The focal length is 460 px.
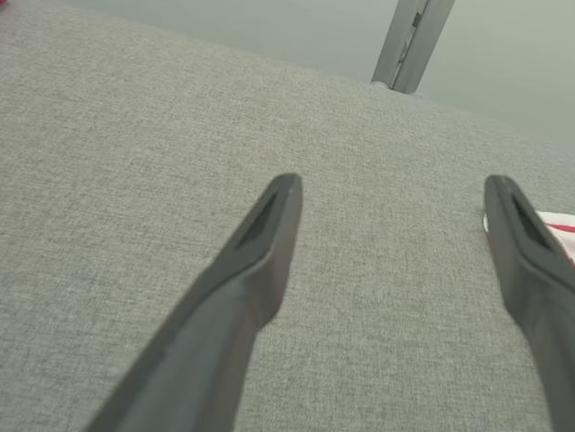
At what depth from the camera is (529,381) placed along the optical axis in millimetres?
199

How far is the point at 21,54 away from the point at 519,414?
13.75 inches

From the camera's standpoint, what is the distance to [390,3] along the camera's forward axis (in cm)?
61.2

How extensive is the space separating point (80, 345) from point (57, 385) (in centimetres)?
1.5

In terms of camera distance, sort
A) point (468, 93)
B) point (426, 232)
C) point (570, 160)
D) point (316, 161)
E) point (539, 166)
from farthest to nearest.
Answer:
point (468, 93) → point (570, 160) → point (539, 166) → point (316, 161) → point (426, 232)

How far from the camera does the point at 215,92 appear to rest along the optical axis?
32.3cm

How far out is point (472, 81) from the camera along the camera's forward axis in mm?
686

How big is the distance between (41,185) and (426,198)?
0.204m

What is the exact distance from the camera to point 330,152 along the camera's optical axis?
29.5 centimetres

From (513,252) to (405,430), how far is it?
0.411ft

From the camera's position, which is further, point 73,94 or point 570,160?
point 570,160

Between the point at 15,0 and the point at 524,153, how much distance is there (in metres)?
0.434

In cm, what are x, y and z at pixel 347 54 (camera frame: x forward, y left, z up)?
(67.2, -9.0, 24.5)

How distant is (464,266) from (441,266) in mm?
15

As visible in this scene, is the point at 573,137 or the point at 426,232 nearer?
the point at 426,232

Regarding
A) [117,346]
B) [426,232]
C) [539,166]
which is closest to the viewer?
[117,346]

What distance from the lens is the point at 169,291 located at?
0.671 feet

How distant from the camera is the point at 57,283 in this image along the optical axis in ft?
0.654

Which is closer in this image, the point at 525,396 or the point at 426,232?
the point at 525,396

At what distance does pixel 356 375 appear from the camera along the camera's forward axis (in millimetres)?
192

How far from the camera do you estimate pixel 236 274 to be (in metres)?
0.082

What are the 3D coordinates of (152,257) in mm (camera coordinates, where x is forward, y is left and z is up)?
(214, 56, -17)

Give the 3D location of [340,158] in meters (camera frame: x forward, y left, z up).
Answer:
(0.292, -0.034, 0.037)
